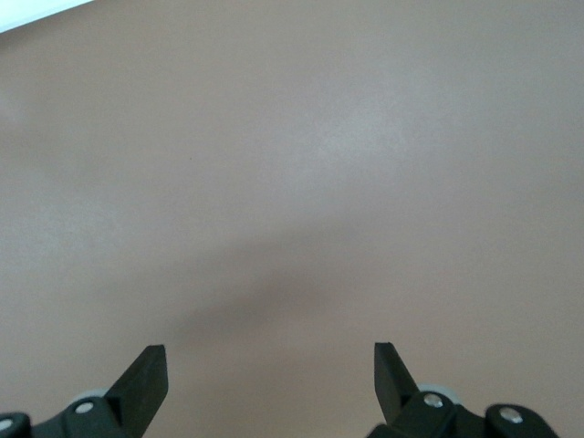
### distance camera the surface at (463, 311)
around 58.8 centimetres

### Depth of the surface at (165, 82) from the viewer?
around 56.3 centimetres

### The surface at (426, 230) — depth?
around 57.5 centimetres

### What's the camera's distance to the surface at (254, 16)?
around 54.4 centimetres

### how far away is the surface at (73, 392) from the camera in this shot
around 63.5 centimetres

